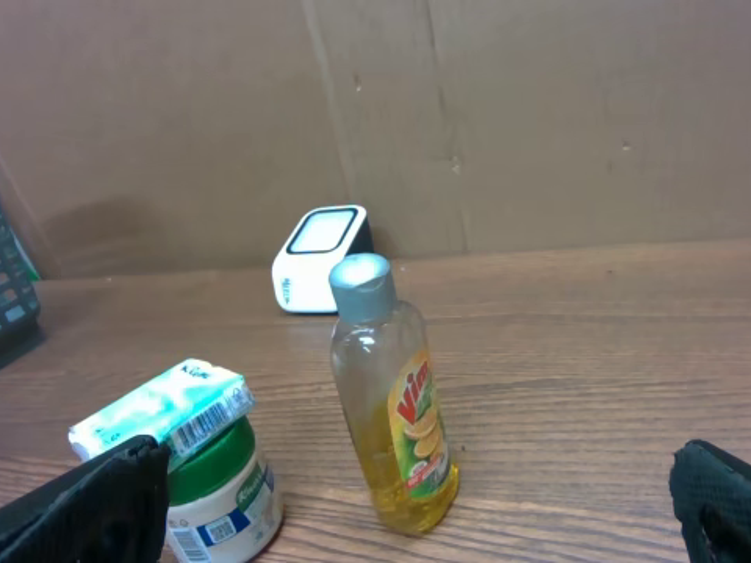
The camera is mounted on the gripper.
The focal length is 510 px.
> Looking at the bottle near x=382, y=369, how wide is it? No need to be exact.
About 49mm
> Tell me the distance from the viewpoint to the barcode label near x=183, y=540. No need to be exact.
About 277mm
